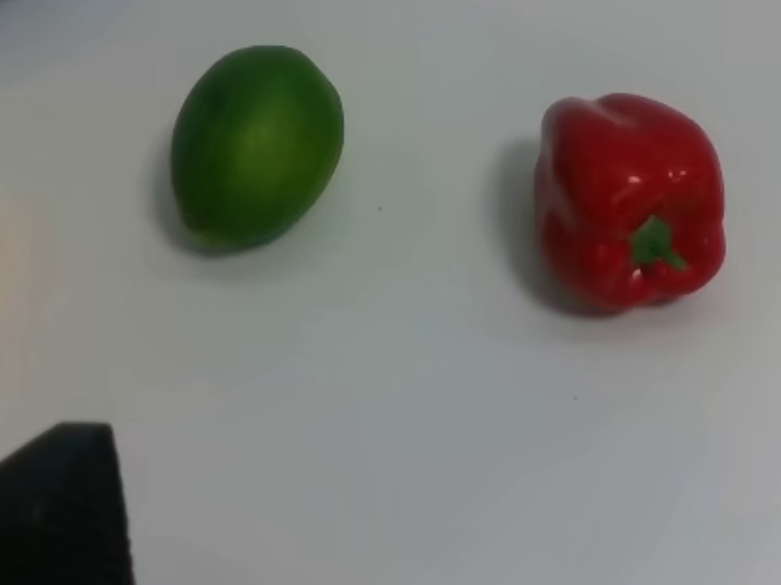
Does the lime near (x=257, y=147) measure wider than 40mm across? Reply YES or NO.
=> YES.
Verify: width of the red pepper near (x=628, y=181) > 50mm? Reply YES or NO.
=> YES.
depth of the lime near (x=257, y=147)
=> Around 430mm.
